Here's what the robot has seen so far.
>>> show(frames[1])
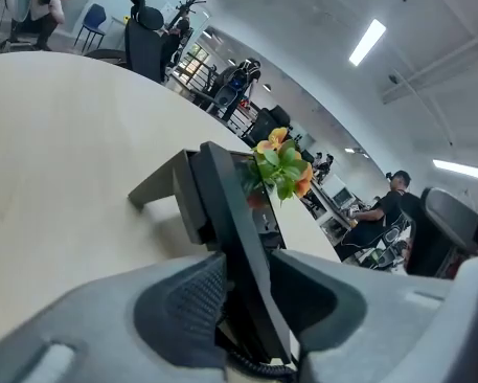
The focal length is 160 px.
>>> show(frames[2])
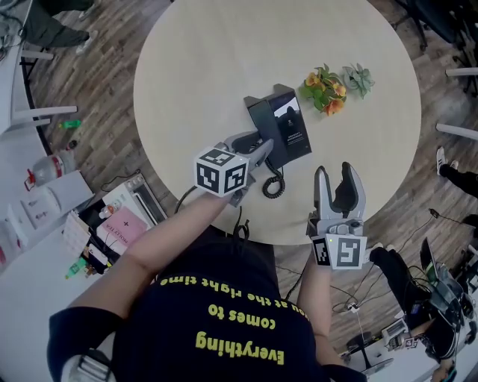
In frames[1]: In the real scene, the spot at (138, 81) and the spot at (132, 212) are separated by forty-five centimetres, point to point.
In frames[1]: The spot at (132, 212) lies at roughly fifteen centimetres from the camera.
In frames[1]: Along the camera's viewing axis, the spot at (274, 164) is twenty-one centimetres out.
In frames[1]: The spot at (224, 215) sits ten centimetres from the camera.
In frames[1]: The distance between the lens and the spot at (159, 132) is twenty-nine centimetres.
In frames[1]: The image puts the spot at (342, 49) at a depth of two hundred forty-nine centimetres.
